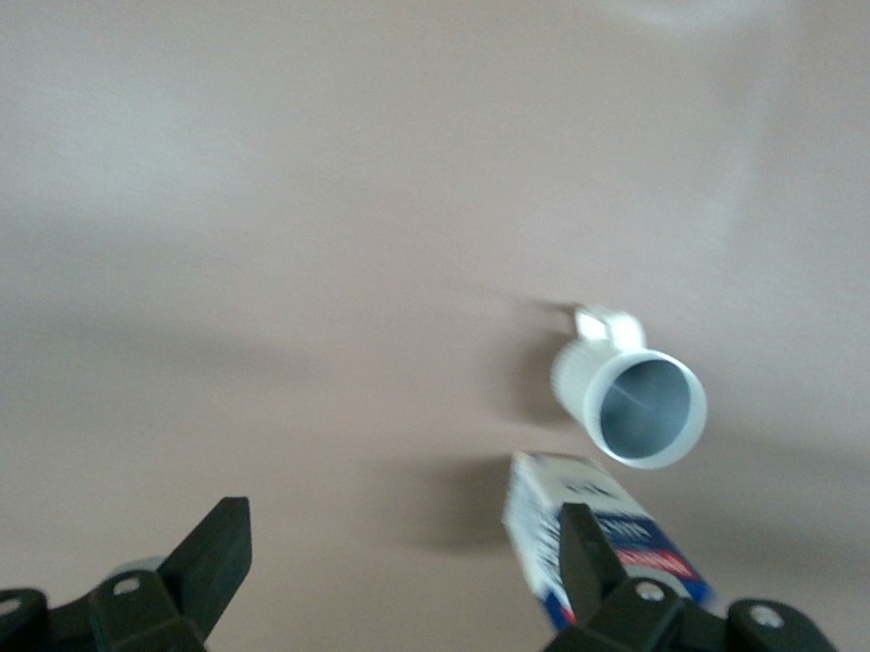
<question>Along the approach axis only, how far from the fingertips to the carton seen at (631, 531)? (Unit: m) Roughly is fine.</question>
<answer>0.18 m.</answer>
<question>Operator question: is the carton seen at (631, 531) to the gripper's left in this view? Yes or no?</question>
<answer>no</answer>
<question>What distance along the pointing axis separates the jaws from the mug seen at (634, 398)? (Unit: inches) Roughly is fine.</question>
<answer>11 in along the approach axis.</answer>
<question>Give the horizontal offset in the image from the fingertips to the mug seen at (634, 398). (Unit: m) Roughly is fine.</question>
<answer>Close to 0.18 m right.</answer>
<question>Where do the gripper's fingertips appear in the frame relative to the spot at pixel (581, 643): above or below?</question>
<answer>In the frame, the gripper's fingertips are above the spot at pixel (581, 643).</answer>
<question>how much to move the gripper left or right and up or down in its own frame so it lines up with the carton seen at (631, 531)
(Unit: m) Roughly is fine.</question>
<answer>You'd move 0.14 m right and 0.09 m down.</answer>
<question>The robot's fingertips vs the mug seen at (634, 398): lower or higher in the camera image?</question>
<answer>In the camera image, the robot's fingertips appear lower than the mug seen at (634, 398).</answer>
